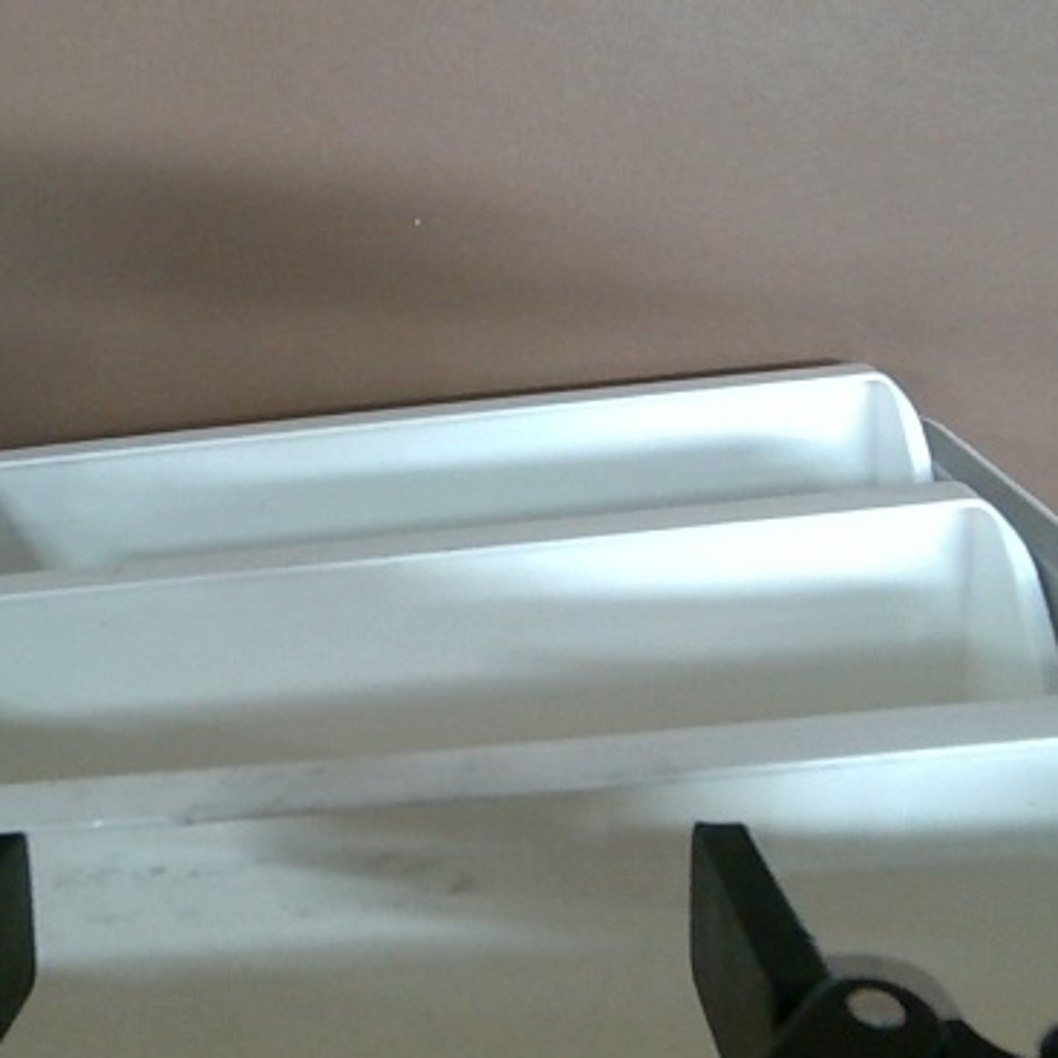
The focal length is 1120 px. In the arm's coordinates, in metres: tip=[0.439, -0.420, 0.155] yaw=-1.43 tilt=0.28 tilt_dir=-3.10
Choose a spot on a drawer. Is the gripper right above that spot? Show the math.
Drawer: pixel (367, 866)
Spot straight below the gripper: (369, 818)
Offset right in the image ≈ 0.000 m
Offset up in the image ≈ -0.009 m
Image right, in the arm's axes = (cos(yaw), sin(yaw)) = (cos(-1.43), sin(-1.43)) = (0.140, -0.990)
Image up, in the arm's axes = (-sin(yaw), cos(yaw)) = (0.990, 0.140)
Move = offset right × image right + offset up × image up = 0.000 × (0.140, -0.990) + (-0.009) × (0.990, 0.140) = (-0.009, -0.001) m
Target = tip + move = (0.439, -0.420) + (-0.009, -0.001) = (0.430, -0.421) m
Distance to move = √((-0.009)² + (-0.001)²) = 0.009 m
Lined up (within 0.02 m)? 0.009 < 0.02, so yes
